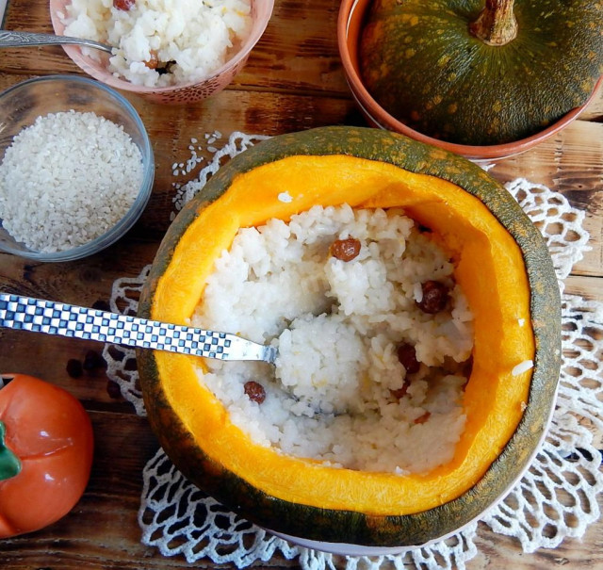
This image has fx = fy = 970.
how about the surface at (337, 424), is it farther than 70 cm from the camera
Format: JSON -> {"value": false}
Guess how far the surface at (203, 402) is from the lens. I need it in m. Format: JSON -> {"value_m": 0.452}
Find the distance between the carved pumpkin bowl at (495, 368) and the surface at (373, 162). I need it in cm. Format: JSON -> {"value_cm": 11.5}
